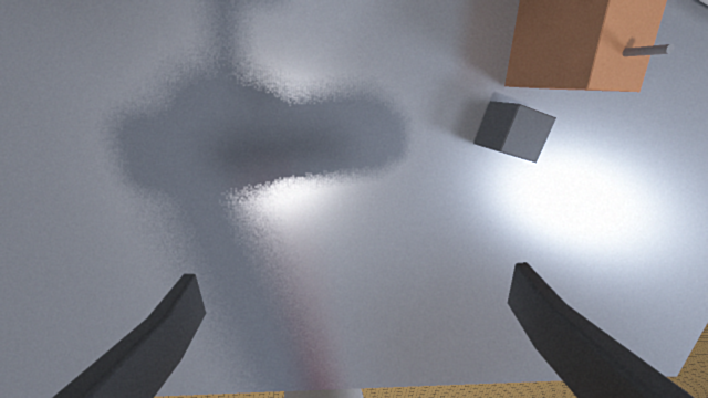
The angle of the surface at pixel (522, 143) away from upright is 90°.
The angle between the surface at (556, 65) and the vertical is 0°.
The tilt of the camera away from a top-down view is 23°.
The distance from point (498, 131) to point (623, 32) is 0.075 meters.
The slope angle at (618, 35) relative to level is 0°.
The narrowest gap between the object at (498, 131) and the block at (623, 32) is 0.012 meters.
